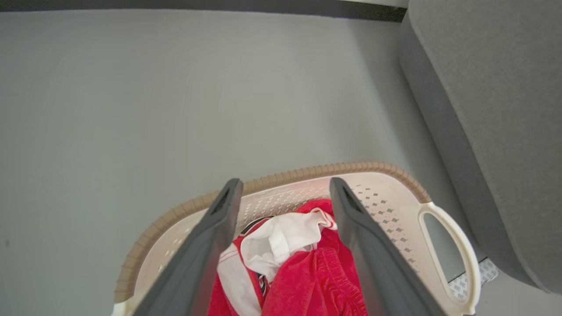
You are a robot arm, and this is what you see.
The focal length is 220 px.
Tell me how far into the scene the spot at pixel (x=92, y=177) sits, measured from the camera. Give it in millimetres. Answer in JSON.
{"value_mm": 284}

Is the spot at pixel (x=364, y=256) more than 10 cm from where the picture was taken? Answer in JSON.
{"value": false}

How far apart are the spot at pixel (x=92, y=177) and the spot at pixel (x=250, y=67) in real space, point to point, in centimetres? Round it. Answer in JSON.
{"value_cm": 30}

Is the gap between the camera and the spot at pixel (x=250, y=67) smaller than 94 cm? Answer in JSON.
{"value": true}

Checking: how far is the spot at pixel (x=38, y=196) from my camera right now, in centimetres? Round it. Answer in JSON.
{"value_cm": 26}

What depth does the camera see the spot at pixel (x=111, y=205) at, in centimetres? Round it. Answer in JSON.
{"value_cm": 28}

